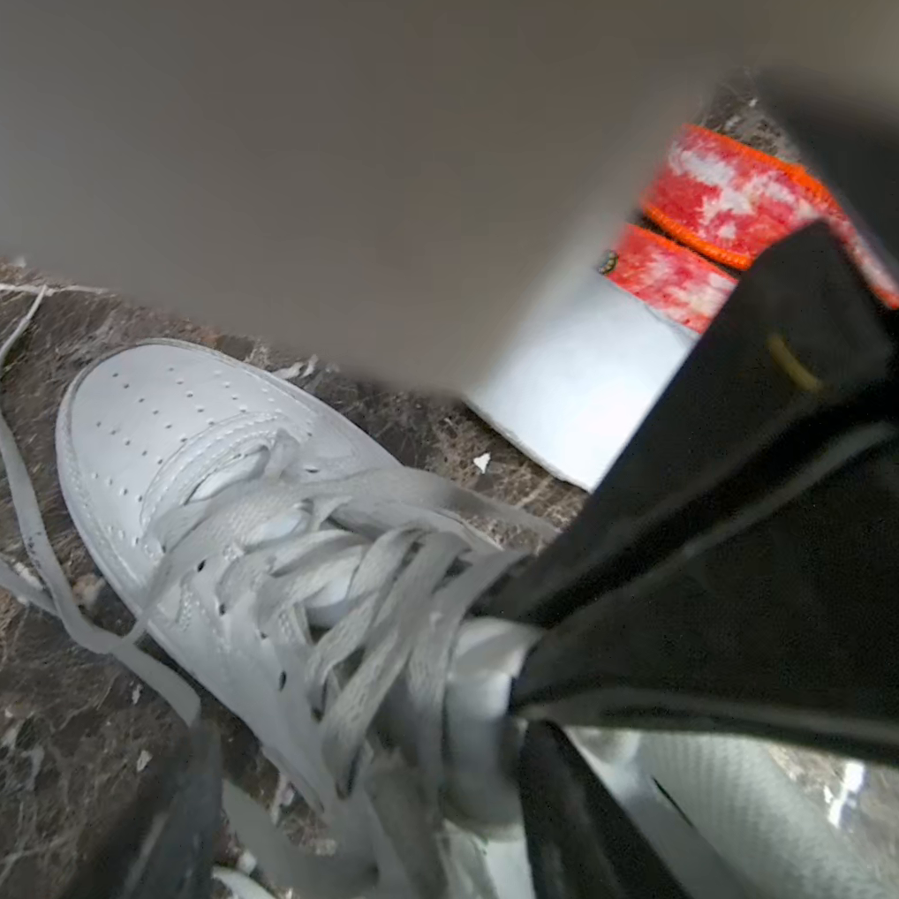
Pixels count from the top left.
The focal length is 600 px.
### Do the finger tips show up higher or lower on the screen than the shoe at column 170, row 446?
lower

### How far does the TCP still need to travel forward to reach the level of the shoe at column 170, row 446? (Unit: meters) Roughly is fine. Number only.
0.10

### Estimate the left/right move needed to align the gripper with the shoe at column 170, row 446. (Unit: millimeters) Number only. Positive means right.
-58

